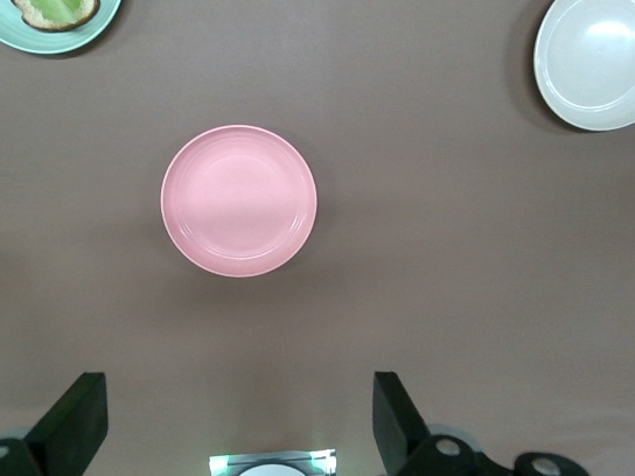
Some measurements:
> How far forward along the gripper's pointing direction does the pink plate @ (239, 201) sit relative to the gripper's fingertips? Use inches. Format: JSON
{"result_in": 17.2}
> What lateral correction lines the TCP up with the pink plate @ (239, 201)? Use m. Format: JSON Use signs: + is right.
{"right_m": -0.030}
